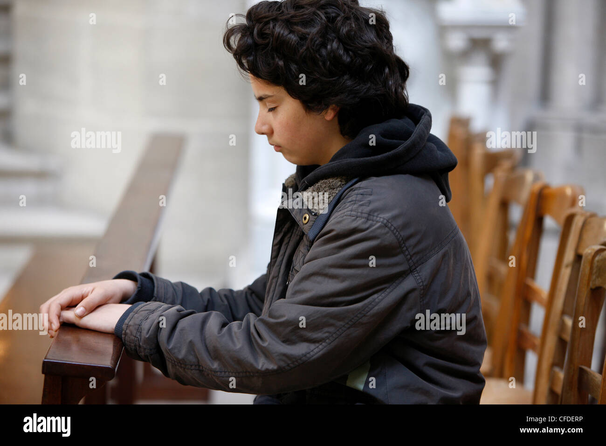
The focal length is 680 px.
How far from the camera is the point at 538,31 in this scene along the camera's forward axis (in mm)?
4570

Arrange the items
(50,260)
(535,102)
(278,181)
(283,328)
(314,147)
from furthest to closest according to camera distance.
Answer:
(535,102), (278,181), (50,260), (314,147), (283,328)

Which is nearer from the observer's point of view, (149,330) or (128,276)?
(149,330)

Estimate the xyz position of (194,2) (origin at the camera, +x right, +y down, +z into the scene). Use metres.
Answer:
(-0.60, -1.22, 3.79)

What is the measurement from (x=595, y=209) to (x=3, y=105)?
344 centimetres

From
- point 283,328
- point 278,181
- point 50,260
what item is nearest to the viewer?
point 283,328

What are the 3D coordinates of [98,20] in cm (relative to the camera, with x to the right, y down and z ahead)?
(-117, -116, 392)

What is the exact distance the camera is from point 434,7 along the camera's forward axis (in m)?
5.16

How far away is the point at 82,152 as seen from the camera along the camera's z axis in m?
4.03

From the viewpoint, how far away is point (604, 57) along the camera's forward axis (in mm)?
3857

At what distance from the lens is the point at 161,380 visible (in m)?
2.47

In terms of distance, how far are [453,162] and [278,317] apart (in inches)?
16.3

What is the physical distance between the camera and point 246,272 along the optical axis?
12.9ft

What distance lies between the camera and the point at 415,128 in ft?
3.92

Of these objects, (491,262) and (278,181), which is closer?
(491,262)

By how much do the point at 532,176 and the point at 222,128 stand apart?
7.25ft

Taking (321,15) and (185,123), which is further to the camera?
(185,123)

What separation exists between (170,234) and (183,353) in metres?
2.92

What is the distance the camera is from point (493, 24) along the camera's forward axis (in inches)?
176

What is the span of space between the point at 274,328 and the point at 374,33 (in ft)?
1.75

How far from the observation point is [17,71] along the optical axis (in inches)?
162

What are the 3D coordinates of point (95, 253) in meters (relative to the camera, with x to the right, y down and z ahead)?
(-0.43, 0.06, 1.42)

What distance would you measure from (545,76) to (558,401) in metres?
3.59
